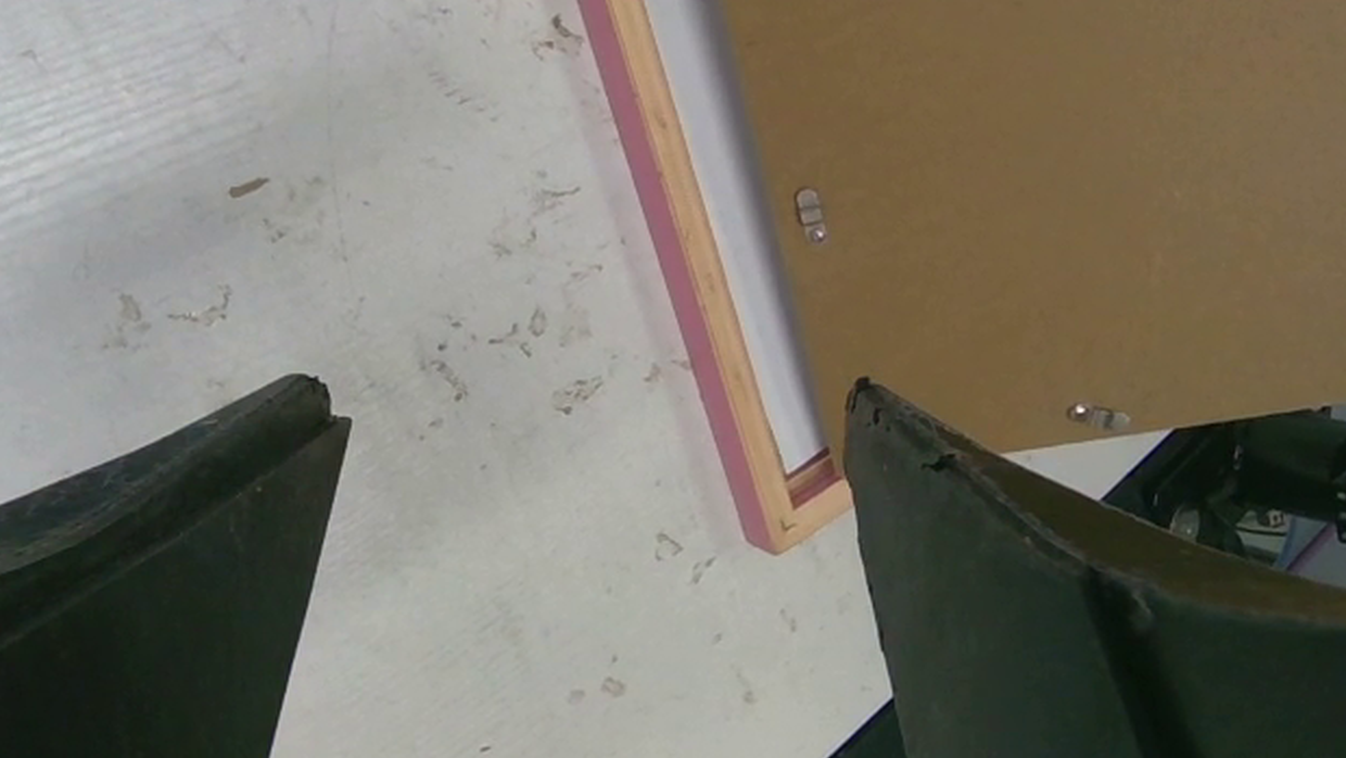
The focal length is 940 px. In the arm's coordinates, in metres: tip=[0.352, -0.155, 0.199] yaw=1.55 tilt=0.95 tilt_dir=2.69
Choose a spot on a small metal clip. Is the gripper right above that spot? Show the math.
Small metal clip: at (810, 216)
Going straight down, the gripper lands at: (324, 317)
Offset right in the image ≈ 0.181 m
Offset up in the image ≈ 0.036 m
Image right, in the arm's axes = (cos(yaw), sin(yaw)) = (cos(1.55), sin(1.55)) = (0.021, 1.000)
Image up, in the arm's axes = (-sin(yaw), cos(yaw)) = (-1.000, 0.021)
Move = offset right × image right + offset up × image up = 0.181 × (0.021, 1.000) + 0.036 × (-1.000, 0.021) = (-0.032, 0.182) m
Goal = tip + move = (0.352, -0.155) + (-0.032, 0.182) = (0.320, 0.027) m
Length of the move = √((-0.032)² + 0.182²) = 0.185 m
Lined up (within 0.02 m)? 0.185 ≥ 0.02, so no
